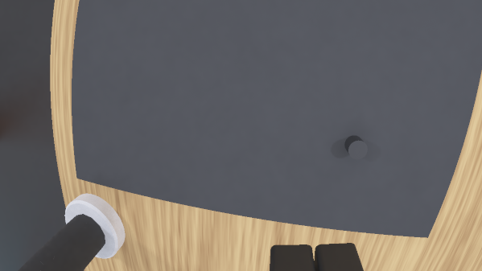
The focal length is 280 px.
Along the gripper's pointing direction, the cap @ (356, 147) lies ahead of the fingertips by 16.6 centimetres.
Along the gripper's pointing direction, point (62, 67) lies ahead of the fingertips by 19.8 centimetres.
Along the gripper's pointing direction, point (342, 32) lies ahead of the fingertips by 18.9 centimetres.
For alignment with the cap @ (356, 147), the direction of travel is right.
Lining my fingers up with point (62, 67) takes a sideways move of 26.7 centimetres left.
